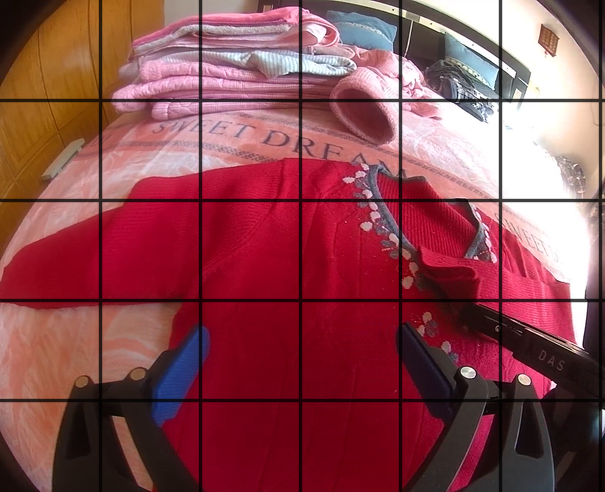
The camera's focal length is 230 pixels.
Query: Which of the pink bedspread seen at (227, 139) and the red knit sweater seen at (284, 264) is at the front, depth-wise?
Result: the red knit sweater
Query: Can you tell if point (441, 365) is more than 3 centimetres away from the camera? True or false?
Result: true
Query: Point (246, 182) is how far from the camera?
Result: ~22.7 centimetres
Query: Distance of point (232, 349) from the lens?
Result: ~14.1 centimetres
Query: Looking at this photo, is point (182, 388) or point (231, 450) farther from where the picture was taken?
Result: point (231, 450)
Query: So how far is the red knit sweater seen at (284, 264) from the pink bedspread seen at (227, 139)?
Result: ~21.1 centimetres
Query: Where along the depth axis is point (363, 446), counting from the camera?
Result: ~11.2 centimetres
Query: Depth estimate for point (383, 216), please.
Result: ~22.9 centimetres
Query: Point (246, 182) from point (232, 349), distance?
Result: ~16.4 centimetres
